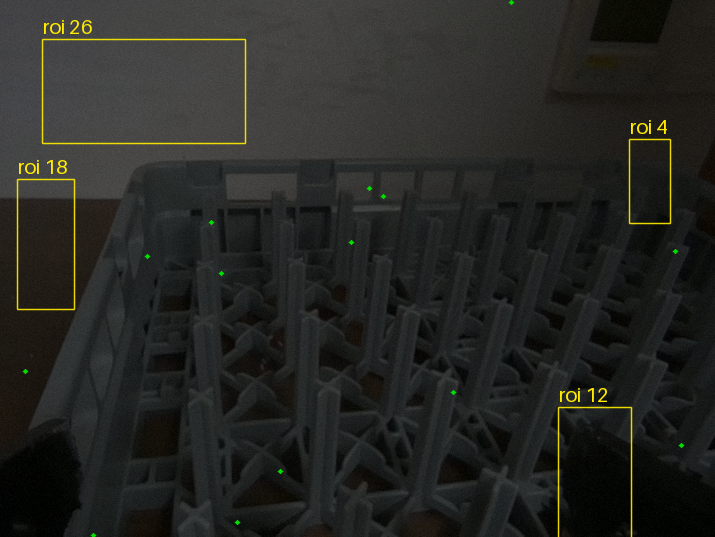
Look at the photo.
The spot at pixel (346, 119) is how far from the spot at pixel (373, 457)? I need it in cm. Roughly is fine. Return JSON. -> {"result_cm": 42}
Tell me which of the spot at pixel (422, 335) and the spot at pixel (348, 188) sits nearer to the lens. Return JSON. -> {"result": "spot at pixel (422, 335)"}
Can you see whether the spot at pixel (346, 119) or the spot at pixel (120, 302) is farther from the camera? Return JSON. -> {"result": "spot at pixel (346, 119)"}
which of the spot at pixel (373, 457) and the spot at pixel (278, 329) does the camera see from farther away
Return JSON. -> {"result": "spot at pixel (278, 329)"}
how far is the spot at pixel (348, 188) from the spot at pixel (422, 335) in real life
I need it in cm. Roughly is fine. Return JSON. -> {"result_cm": 16}
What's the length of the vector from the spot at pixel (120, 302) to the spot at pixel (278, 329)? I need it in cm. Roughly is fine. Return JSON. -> {"result_cm": 15}
